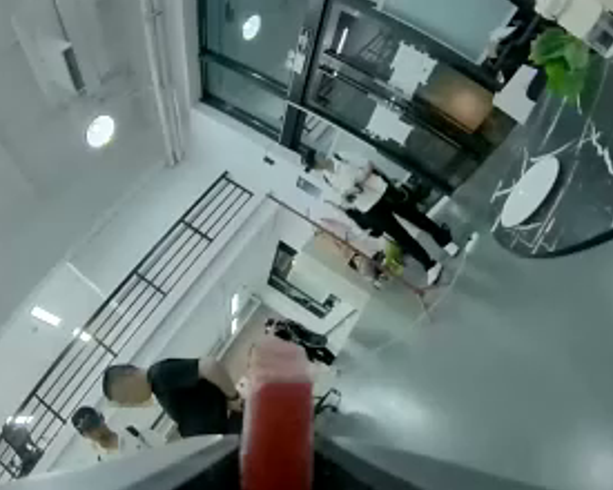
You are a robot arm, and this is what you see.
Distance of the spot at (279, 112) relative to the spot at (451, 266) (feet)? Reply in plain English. The distance is about 11.8 feet.
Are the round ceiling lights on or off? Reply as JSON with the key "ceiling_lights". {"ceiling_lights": "on"}
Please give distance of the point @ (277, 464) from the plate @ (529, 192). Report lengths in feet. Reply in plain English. Roughly 2.2 feet.
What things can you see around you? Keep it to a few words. People, dark table, white oval object, green plant, railing, glass panels, ceiling lights
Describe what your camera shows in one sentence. A tilted view of a bright indoor space with several people, a black metal railing, dark-framed glass panels, and a dark marbled table with a white oval object and a green plant.
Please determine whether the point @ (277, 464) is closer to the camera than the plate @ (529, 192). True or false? true
